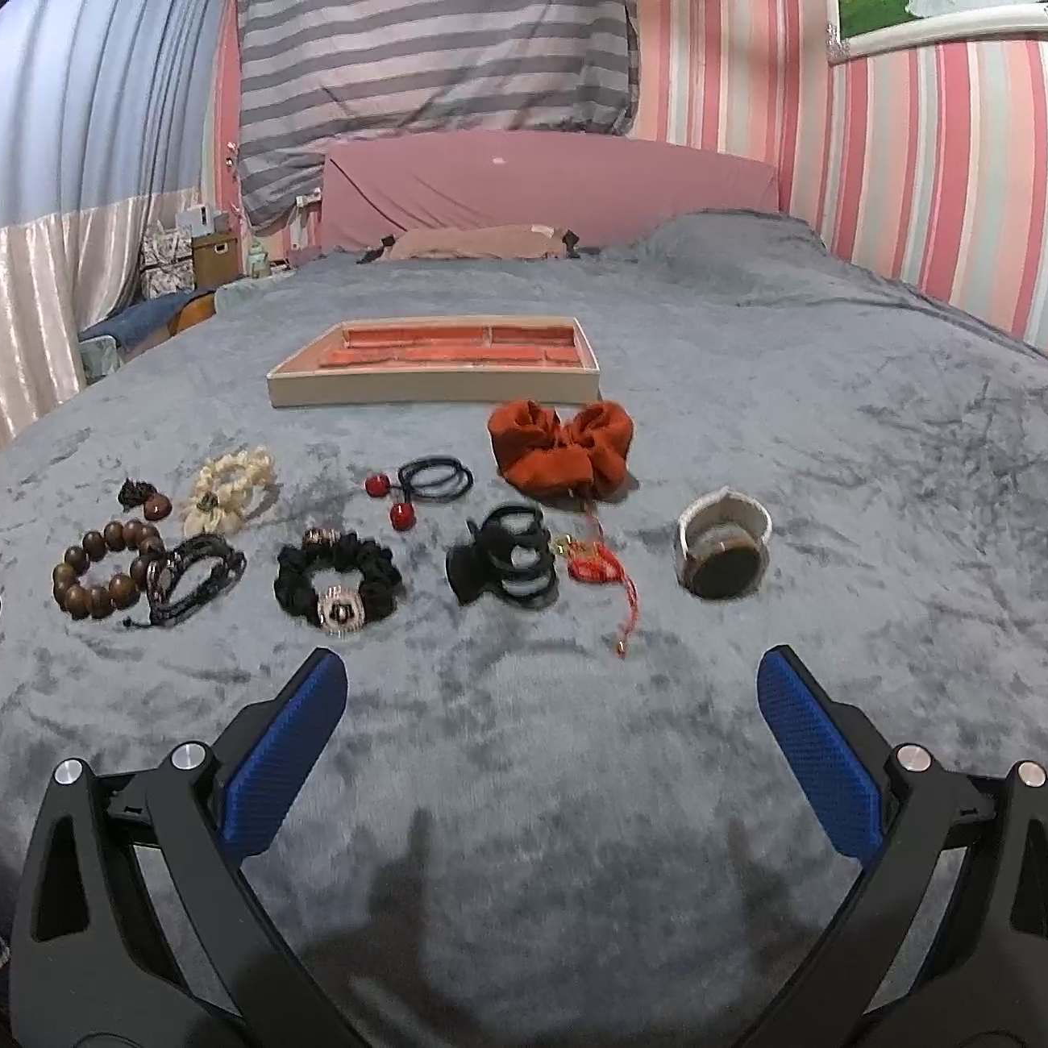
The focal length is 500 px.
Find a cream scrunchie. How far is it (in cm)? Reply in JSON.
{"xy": [205, 511], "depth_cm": 27.6}
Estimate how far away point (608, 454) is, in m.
0.314
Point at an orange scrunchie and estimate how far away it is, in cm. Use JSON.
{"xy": [545, 456], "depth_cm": 31.6}
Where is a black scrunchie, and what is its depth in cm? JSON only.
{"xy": [321, 551], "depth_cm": 25.3}
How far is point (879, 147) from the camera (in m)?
1.030
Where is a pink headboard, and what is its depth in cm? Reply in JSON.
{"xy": [603, 187], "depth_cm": 172.2}
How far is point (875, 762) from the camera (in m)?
0.063
